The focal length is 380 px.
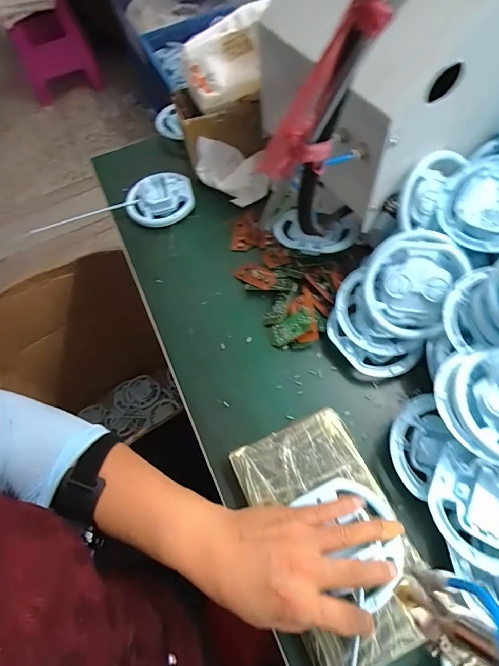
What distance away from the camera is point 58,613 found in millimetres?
210

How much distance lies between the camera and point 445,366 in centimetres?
35.0

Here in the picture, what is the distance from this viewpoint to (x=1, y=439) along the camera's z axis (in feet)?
0.97

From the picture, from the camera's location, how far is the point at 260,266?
51.2 cm

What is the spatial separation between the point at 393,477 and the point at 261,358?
0.627ft

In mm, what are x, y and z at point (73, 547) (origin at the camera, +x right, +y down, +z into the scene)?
(-113, 137, 245)

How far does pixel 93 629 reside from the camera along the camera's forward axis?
22.5cm

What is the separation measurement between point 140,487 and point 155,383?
0.90m

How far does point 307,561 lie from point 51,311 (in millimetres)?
787

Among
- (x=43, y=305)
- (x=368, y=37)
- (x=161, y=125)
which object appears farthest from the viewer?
(x=43, y=305)

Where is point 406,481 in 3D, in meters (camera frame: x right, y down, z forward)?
(0.145, 0.137, 0.355)

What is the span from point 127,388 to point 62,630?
1.02 metres

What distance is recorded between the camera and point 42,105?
1844 mm

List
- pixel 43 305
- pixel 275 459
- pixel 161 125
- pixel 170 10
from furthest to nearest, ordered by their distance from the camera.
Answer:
pixel 170 10 → pixel 43 305 → pixel 161 125 → pixel 275 459

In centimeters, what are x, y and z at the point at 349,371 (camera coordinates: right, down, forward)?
(11.7, 4.5, 44.9)

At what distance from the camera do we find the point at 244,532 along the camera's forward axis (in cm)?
30.5

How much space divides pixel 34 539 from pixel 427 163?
46.4 centimetres

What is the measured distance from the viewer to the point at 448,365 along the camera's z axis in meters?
0.35

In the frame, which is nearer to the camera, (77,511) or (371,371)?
(77,511)

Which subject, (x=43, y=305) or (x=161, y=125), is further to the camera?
(x=43, y=305)

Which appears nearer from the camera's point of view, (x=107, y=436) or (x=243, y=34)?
(x=107, y=436)

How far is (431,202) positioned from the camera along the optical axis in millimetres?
410

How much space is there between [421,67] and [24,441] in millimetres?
463
